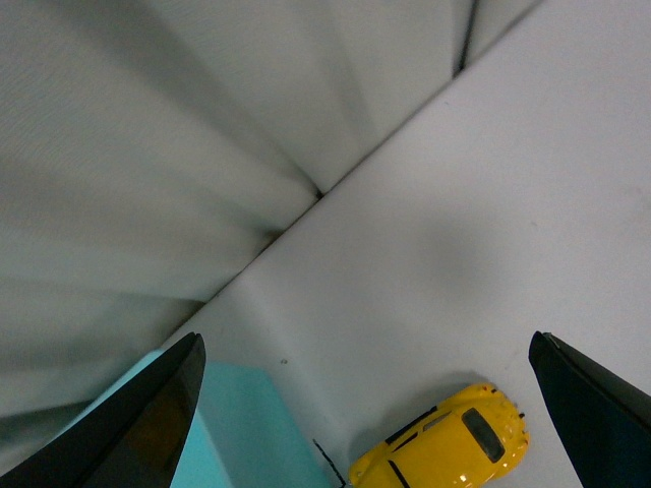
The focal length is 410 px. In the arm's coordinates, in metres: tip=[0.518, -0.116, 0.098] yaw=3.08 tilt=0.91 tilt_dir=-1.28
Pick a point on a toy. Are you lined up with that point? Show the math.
Toy: at (448, 447)
Spot straight below the gripper: (446, 362)
Error right in the picture: about 0.003 m
Error up in the picture: about -0.044 m
Picture right, in the arm's axes = (cos(yaw), sin(yaw)) = (cos(3.08), sin(3.08)) = (-0.998, 0.062)
Picture up, in the arm's axes = (-sin(yaw), cos(yaw)) = (-0.062, -0.998)
Move = error right * picture right + error up * picture up = 0.003 * (-0.998, 0.062) + (-0.044) * (-0.062, -0.998) = (0.000, 0.044) m
Target = tip + move = (0.518, -0.116) + (0.000, 0.044) = (0.518, -0.072) m
Distance to move = sqrt(0.000^2 + 0.044^2) = 0.044 m
Lined up (within 0.02 m)? 0.044 >= 0.02, so no
